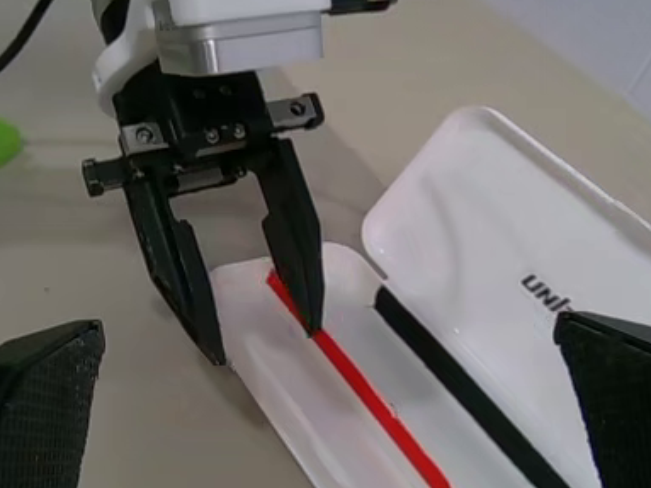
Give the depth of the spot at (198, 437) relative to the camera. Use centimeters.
around 24 centimeters
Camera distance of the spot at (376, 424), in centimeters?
around 27 centimeters
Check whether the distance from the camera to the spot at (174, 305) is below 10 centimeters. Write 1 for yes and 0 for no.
0
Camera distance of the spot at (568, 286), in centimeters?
around 28 centimeters
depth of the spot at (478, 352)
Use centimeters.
around 30 centimeters
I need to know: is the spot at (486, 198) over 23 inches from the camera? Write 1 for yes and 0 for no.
0
